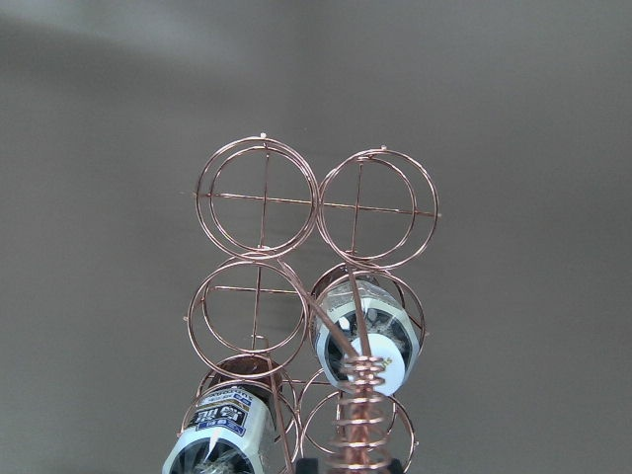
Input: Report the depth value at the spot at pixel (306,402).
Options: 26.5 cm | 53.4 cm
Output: 53.4 cm
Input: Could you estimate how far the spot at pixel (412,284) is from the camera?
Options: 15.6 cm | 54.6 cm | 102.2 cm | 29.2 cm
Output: 54.6 cm
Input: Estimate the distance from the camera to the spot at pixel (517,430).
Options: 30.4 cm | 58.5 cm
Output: 58.5 cm
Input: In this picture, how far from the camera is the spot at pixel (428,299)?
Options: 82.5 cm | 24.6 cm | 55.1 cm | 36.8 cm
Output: 55.1 cm
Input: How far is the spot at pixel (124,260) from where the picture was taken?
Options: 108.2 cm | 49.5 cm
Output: 49.5 cm
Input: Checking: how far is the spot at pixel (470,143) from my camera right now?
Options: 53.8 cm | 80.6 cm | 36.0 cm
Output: 53.8 cm
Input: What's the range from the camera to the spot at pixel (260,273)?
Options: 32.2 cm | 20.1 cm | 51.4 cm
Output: 51.4 cm
